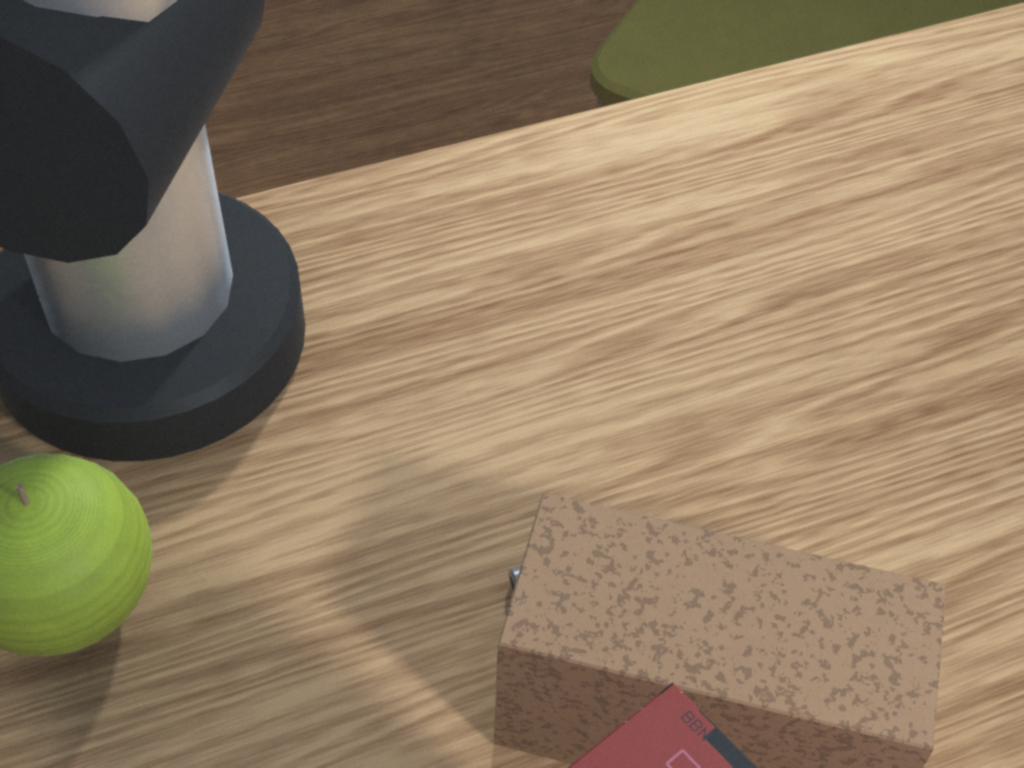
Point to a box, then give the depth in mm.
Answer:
(720, 637), 474 mm

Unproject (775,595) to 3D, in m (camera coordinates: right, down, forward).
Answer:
(0.088, 0.071, 0.485)

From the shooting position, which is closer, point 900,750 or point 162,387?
point 900,750

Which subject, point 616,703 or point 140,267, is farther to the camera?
point 140,267

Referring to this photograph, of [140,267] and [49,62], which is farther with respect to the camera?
[140,267]

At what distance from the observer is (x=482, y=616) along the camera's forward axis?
22.27 inches

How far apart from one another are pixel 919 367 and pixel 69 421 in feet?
1.208

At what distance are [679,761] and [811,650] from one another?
12.9 cm

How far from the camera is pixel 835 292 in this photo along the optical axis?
0.676 m

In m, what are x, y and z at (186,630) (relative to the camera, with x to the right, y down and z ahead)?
(-0.126, 0.095, 0.558)

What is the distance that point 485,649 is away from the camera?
0.557 meters

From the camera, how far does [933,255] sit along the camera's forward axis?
0.693 meters

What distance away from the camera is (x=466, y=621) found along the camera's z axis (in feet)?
1.850

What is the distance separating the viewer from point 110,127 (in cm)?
46.2

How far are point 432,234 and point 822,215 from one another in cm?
19.1

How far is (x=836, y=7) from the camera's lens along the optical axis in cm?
140.8

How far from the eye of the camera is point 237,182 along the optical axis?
1890 mm

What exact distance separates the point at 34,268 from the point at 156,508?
10.8 centimetres
